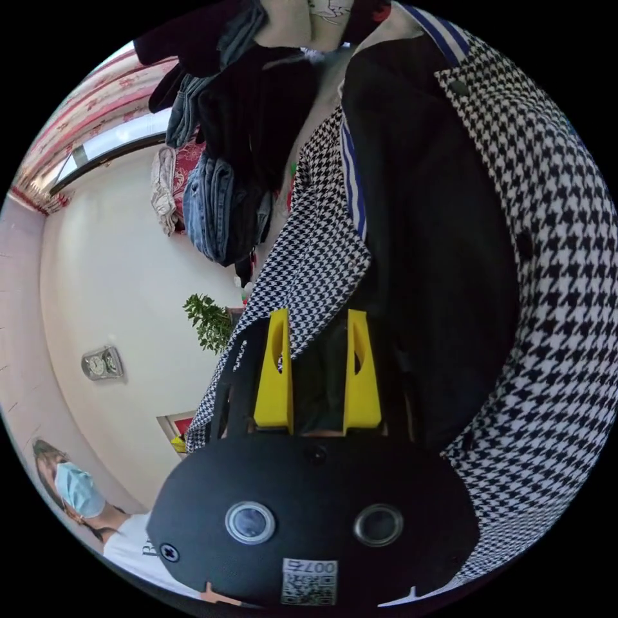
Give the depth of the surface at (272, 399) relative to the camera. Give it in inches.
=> The estimated depth of the surface at (272, 399) from the camera is 2.6 inches.
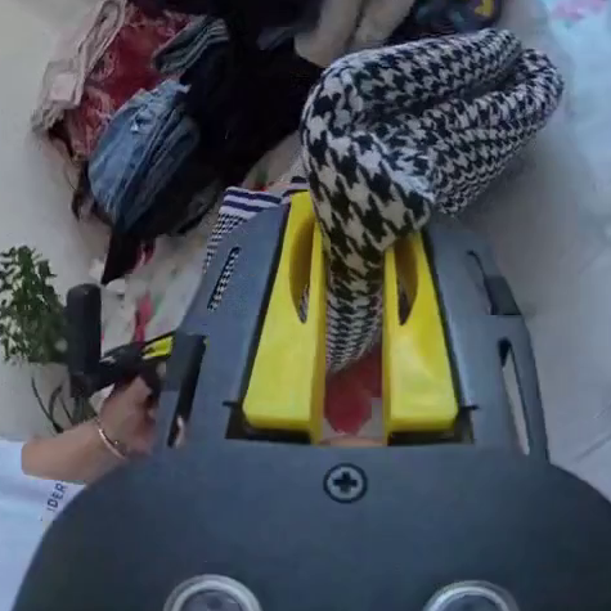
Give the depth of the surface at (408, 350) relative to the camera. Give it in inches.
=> The estimated depth of the surface at (408, 350) from the camera is 2.9 inches.
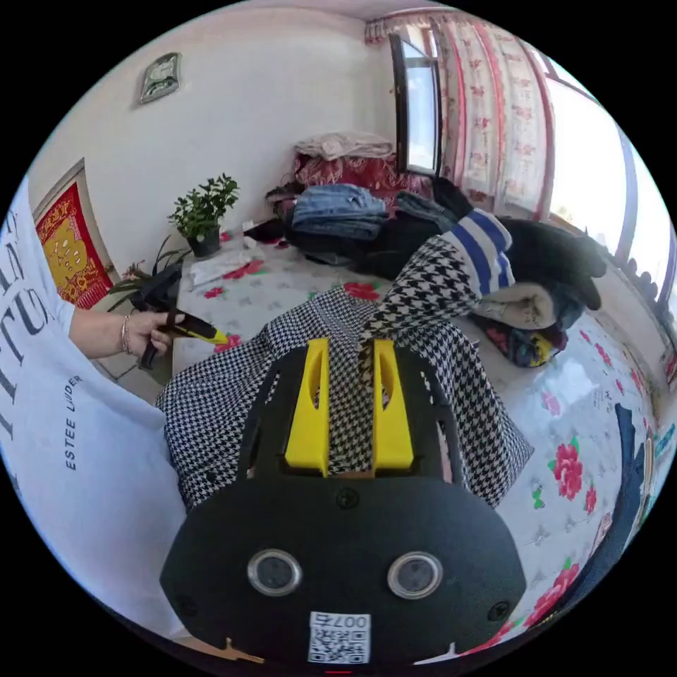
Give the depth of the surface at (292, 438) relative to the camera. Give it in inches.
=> The estimated depth of the surface at (292, 438) from the camera is 2.6 inches.
